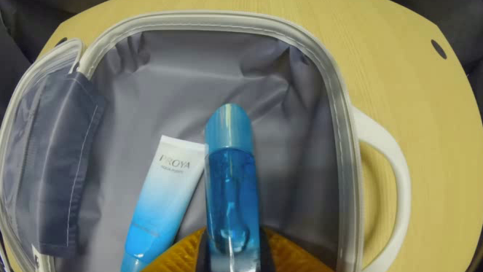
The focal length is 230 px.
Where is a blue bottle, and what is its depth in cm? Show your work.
Location: (230, 160)
Opposite edges: (207, 208), (258, 206)
Apparent size = sqrt((258 - 207)**2 + (208 - 206)**2) = 51 px
Actual size ~ 3.2 cm
Depth = focal length * actual size / apparent size = 230 * 3.2 / 51 = 14.4 cm
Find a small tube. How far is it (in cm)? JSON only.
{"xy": [175, 169], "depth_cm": 16.6}
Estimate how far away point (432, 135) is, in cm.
19.2
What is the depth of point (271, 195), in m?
0.168
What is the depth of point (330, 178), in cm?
12.5
